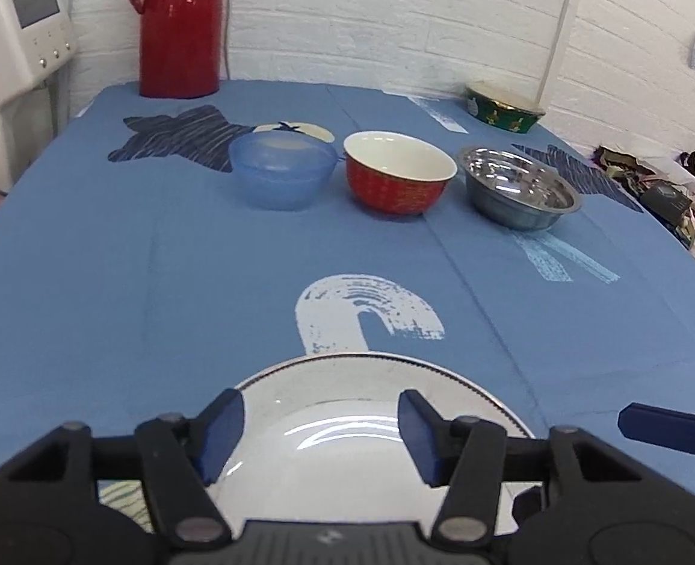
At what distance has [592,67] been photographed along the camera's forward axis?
33.55 inches

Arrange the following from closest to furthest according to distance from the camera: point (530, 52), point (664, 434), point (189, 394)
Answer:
point (664, 434) < point (189, 394) < point (530, 52)

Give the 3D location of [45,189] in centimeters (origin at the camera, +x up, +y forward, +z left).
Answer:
(9.6, 37.4, 30.5)

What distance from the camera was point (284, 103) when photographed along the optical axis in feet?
2.140

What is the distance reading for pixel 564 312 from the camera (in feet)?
1.166

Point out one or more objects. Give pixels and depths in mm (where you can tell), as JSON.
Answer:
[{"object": "red bowl", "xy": [399, 173]}, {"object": "steel bowl", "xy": [522, 188]}, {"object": "white plate", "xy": [350, 432], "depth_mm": 214}, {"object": "red thermos", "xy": [180, 10], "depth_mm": 550}, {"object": "blue bowl", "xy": [281, 176], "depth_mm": 364}]

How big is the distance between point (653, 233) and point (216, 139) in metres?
0.612

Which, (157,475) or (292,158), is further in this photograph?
(292,158)

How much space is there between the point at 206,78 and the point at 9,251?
0.459 metres

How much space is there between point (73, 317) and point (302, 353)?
0.518ft

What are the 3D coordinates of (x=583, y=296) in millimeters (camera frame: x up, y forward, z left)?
(-12, 378, -220)

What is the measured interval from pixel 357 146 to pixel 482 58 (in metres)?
0.568

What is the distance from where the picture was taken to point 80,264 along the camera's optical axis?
0.301 metres

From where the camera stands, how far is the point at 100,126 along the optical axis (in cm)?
50.8

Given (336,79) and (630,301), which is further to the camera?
(336,79)

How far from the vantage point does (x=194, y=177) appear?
0.428m

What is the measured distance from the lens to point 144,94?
0.622 metres

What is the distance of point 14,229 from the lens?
0.316 metres
